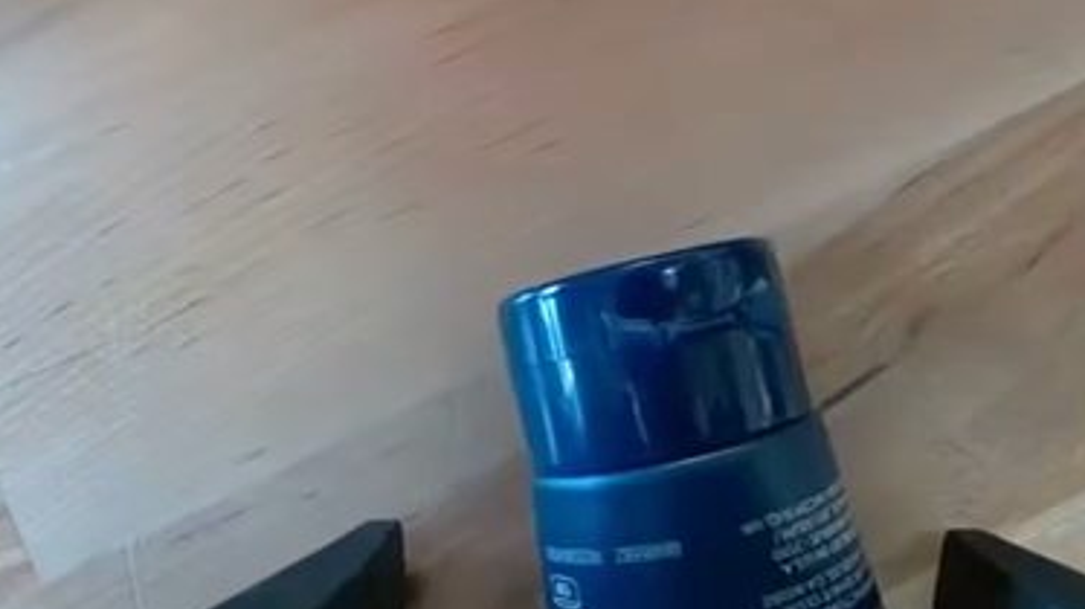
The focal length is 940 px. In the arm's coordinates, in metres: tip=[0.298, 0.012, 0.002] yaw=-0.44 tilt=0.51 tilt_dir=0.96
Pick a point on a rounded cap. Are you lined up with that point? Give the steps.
Rounded cap: pixel (651, 343)
Spot straight below the gripper: (670, 576)
Offset right in the image ≈ -0.006 m
Offset up in the image ≈ 0.022 m
Image right, in the arm's axes = (cos(yaw), sin(yaw)) = (cos(-0.44), sin(-0.44)) = (0.905, -0.426)
Image up, in the arm's axes = (-sin(yaw), cos(yaw)) = (0.426, 0.905)
Move = offset right · image right + offset up · image up = -0.006 · (0.905, -0.426) + 0.022 · (0.426, 0.905) = (0.004, 0.022) m
New position = tip + move = (0.298, 0.012) + (0.004, 0.022) = (0.302, 0.034) m
Length of the move = √(0.004² + 0.022²) = 0.022 m
Lined up (within 0.02 m)? 0.022 ≥ 0.02, so no
